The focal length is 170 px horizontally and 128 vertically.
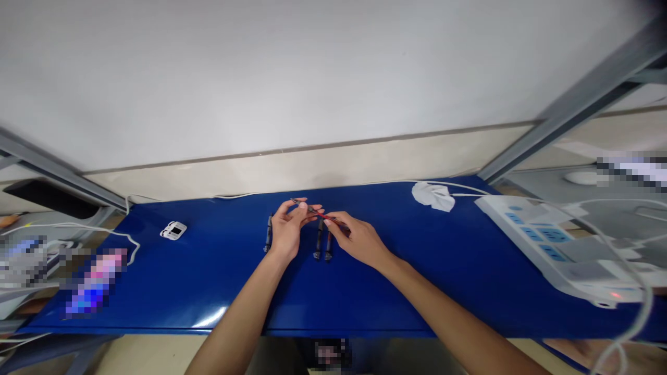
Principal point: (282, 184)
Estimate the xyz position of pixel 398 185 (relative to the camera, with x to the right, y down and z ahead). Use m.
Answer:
(0.338, 0.005, 0.486)

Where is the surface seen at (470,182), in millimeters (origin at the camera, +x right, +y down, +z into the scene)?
(551, -7, 489)

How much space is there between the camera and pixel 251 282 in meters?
0.294

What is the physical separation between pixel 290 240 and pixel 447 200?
384 mm

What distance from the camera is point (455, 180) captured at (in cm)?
49.4

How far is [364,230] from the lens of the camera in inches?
12.13

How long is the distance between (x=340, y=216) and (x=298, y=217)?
0.089 metres

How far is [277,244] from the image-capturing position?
31.7 cm

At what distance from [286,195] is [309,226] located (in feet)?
0.527

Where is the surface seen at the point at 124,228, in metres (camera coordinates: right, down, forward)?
(-0.518, 0.195, 0.545)

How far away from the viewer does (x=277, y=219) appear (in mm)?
363

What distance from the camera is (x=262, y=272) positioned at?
30.1 centimetres

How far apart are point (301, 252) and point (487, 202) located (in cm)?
45.5

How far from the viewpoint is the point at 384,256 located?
292mm

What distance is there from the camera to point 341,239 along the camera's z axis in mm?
326

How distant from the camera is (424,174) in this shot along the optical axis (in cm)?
47.8
